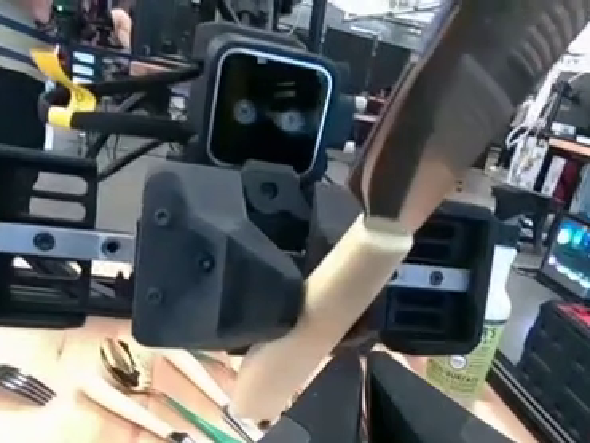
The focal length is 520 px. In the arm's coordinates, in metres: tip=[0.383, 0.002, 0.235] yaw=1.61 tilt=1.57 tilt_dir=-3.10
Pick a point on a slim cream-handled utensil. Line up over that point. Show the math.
Slim cream-handled utensil: pixel (495, 42)
Spot straight below the gripper: (367, 372)
Error right in the picture ≈ 0.001 m
Error up in the picture ≈ -0.023 m (measured parallel to the ground, though from here the point appears above the landing spot)
Picture right, in the arm's axes = (cos(yaw), sin(yaw)) = (cos(1.61), sin(1.61)) = (-0.039, 0.999)
Picture up, in the arm's axes = (-sin(yaw), cos(yaw)) = (-0.999, -0.039)
Move = error right · picture right + error up · picture up = 0.001 · (-0.039, 0.999) + (-0.023) · (-0.999, -0.039) = (0.023, 0.002) m
New position = tip + move = (0.383, 0.002) + (0.023, 0.002) = (0.406, 0.004) m
Length of the move = √(0.023² + 0.002²) = 0.023 m
Lined up to begin with (within 0.02 m)? 0.023 ≥ 0.02, so no
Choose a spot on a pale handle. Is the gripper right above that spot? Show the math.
Pale handle: pixel (104, 395)
Spot straight below the gripper: (367, 372)
Error right in the picture ≈ -0.167 m
Error up in the picture ≈ 0.313 m (measured parallel to the ground, though from here the point appears below the landing spot)
Picture right, in the arm's axes = (cos(yaw), sin(yaw)) = (cos(1.61), sin(1.61)) = (-0.039, 0.999)
Picture up, in the arm's axes = (-sin(yaw), cos(yaw)) = (-0.999, -0.039)
Move = error right · picture right + error up · picture up = -0.167 · (-0.039, 0.999) + 0.313 · (-0.999, -0.039) = (-0.306, -0.179) m
New position = tip + move = (0.383, 0.002) + (-0.306, -0.179) = (0.077, -0.177) m
Length of the move = √((-0.306)² + (-0.179)²) = 0.355 m
Lined up (within 0.02 m)? 0.355 ≥ 0.02, so no
